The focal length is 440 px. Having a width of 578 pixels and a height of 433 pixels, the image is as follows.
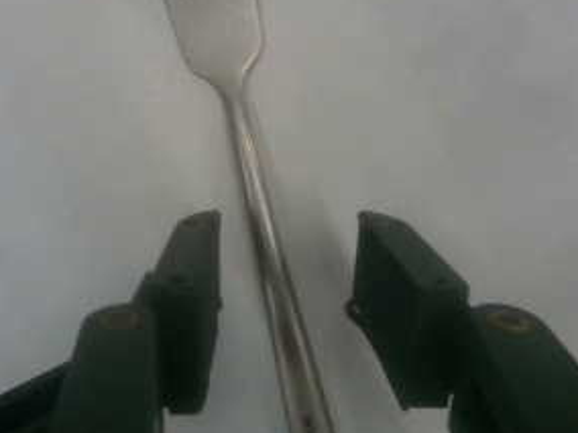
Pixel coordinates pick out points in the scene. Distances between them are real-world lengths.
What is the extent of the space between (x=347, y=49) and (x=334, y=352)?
0.085 metres

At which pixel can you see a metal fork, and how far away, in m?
(257, 188), 0.124 m

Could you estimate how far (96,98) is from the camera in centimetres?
12.1

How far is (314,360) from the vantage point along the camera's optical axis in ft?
0.414

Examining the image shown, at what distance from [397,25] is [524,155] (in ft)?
0.166

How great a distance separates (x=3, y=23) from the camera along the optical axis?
11.9cm

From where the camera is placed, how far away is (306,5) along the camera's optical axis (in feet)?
0.408

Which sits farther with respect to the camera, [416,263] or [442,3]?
[442,3]

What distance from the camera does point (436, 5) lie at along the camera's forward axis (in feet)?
0.416

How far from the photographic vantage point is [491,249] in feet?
0.421

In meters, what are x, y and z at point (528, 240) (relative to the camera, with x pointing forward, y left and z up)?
(0.129, -0.066, -0.007)

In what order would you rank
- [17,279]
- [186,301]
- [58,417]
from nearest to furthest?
1. [58,417]
2. [186,301]
3. [17,279]

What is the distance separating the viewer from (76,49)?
4.73 inches

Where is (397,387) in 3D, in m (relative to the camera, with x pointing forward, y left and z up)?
(0.081, -0.019, -0.031)

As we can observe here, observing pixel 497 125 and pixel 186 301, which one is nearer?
pixel 186 301

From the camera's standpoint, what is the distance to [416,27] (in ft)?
0.415

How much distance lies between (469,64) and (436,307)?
84mm

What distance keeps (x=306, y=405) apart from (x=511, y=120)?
9.8cm
